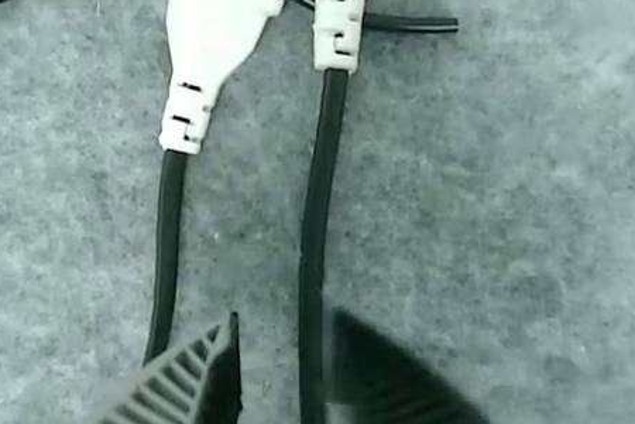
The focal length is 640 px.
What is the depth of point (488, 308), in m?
0.12
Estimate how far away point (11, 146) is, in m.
0.12
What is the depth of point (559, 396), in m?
0.13
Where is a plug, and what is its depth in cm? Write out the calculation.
Pixel: (213, 31)
Edge pixels: (166, 17), (267, 21)
Apparent span = sqrt((267 - 166)^2 + (21 - 17)^2) = 101 px
Real span ≈ 1.8 cm
Depth = focal length * real span / apparent span = 640 * 1.8 / 101 = 11.4 cm
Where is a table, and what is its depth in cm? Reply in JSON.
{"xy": [591, 250], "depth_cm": 12.5}
